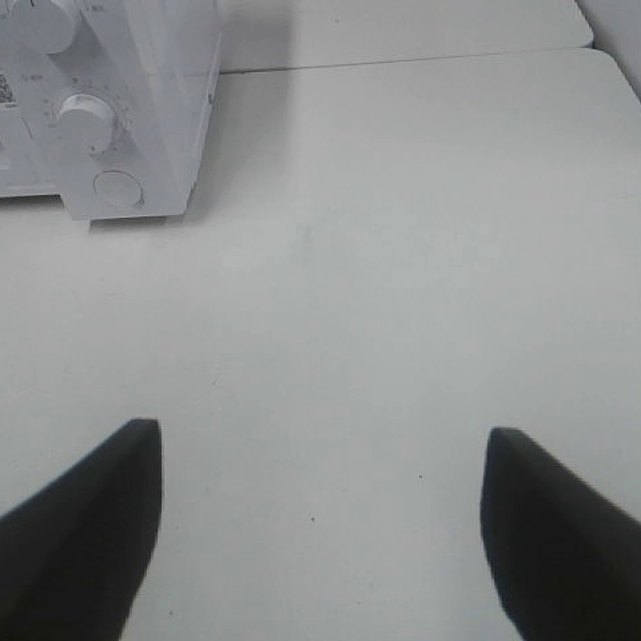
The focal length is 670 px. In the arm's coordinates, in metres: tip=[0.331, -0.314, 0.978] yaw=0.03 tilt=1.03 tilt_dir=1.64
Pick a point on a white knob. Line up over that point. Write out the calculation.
White knob: at (44, 26)
Going straight down, the gripper lands: below the image
Gap right in the image ≈ -0.169 m
Gap up in the image ≈ 0.326 m
Image right, in the arm's axes = (cos(yaw), sin(yaw)) = (cos(0.03), sin(0.03)) = (1.000, 0.030)
Image up, in the arm's axes = (-sin(yaw), cos(yaw)) = (-0.030, 1.000)
Move = gap right × image right + gap up × image up = -0.169 × (1.000, 0.030) + 0.326 × (-0.030, 1.000) = (-0.179, 0.321) m
Goal = tip + move = (0.331, -0.314) + (-0.179, 0.321) = (0.152, 0.007) m
Length of the move = √((-0.179)² + 0.321²) = 0.368 m
Lined up before moving (within 0.02 m)? 0.368 ≥ 0.02, so no
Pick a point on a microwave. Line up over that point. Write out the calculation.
Microwave: at (78, 100)
Going straight down, the gripper lands: below the image
Gap right in the image ≈ -0.170 m
Gap up in the image ≈ 0.330 m
Image right, in the arm's axes = (cos(yaw), sin(yaw)) = (cos(0.03), sin(0.03)) = (1.000, 0.030)
Image up, in the arm's axes = (-sin(yaw), cos(yaw)) = (-0.030, 1.000)
Move = gap right × image right + gap up × image up = -0.170 × (1.000, 0.030) + 0.330 × (-0.030, 1.000) = (-0.180, 0.325) m
Goal = tip + move = (0.331, -0.314) + (-0.180, 0.325) = (0.151, 0.011) m
Length of the move = √((-0.180)² + 0.325²) = 0.372 m
Lined up before moving (within 0.02 m)? 0.372 ≥ 0.02, so no
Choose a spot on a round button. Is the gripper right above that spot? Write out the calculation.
Round button: at (116, 187)
Going straight down, the gripper lands: below the image
Gap right in the image ≈ -0.169 m
Gap up in the image ≈ 0.332 m
Image right, in the arm's axes = (cos(yaw), sin(yaw)) = (cos(0.03), sin(0.03)) = (1.000, 0.030)
Image up, in the arm's axes = (-sin(yaw), cos(yaw)) = (-0.030, 1.000)
Move = gap right × image right + gap up × image up = -0.169 × (1.000, 0.030) + 0.332 × (-0.030, 1.000) = (-0.179, 0.327) m
Goal = tip + move = (0.331, -0.314) + (-0.179, 0.327) = (0.152, 0.013) m
Length of the move = √((-0.179)² + 0.327²) = 0.373 m
Lined up (within 0.02 m)? 0.373 ≥ 0.02, so no
